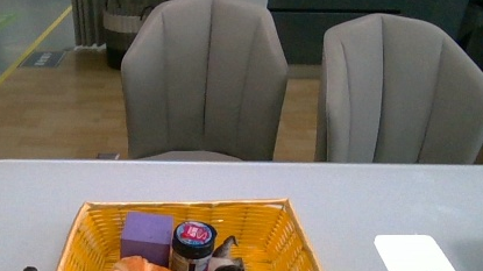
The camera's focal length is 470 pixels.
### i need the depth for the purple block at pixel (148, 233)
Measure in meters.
I'd estimate 0.543 meters.

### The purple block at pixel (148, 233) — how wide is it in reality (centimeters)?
I'd say 5.7 centimeters.

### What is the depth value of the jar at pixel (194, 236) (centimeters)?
51.0 centimeters, roughly.

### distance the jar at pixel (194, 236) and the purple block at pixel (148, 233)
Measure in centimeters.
Straight line: 6.3 centimeters.

